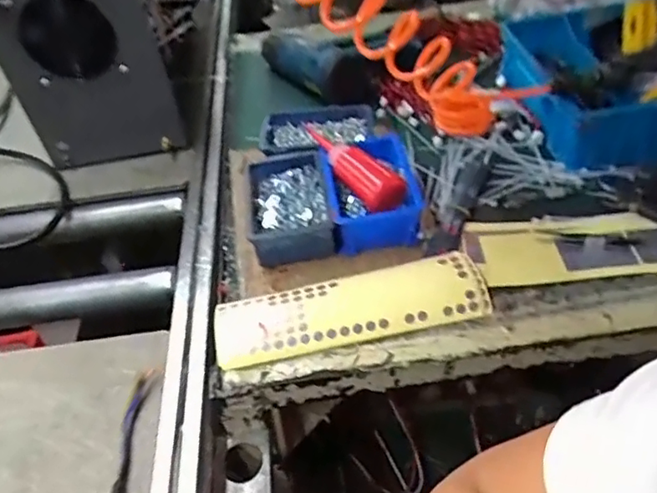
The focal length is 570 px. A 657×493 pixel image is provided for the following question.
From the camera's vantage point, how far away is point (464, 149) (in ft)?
2.559

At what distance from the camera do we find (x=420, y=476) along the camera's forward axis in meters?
0.885

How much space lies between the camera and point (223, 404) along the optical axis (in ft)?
1.739

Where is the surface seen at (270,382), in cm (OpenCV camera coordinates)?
(-5.4, 12.6, 53.1)

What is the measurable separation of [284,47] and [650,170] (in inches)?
21.88

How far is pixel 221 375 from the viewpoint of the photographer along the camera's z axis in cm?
54.1

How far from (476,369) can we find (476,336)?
32 mm

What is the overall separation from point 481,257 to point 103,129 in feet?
1.810

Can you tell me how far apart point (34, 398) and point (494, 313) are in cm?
46.2

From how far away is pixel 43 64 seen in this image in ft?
2.476

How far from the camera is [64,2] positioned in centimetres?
70.9

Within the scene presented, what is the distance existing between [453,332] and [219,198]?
0.358 meters

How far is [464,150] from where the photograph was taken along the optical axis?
782mm

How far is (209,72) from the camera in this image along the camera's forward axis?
1.046m

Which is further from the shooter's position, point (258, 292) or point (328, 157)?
point (328, 157)

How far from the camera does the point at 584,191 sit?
698mm

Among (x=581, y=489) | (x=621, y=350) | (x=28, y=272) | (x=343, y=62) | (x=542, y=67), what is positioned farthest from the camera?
(x=28, y=272)

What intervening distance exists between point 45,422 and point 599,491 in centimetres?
48.9

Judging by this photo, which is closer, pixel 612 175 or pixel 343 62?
pixel 612 175

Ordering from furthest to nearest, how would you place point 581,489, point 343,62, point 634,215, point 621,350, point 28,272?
point 28,272 > point 343,62 > point 634,215 > point 621,350 > point 581,489

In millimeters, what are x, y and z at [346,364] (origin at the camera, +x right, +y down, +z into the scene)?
(17, 111, 539)

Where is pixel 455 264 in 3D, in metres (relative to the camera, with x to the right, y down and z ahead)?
(0.131, 0.019, 0.595)

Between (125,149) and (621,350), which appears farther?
(125,149)
